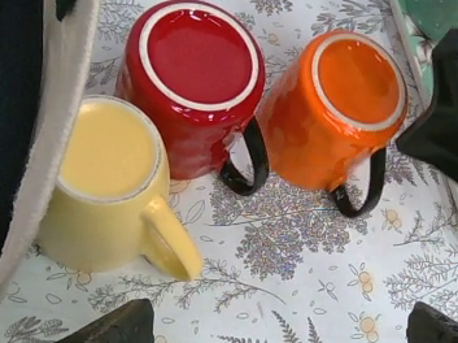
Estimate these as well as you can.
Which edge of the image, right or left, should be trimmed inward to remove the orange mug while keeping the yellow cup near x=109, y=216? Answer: right
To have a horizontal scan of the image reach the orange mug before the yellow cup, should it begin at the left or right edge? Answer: right
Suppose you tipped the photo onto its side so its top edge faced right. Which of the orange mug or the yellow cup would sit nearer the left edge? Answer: the yellow cup
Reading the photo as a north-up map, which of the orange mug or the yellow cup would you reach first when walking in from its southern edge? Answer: the yellow cup
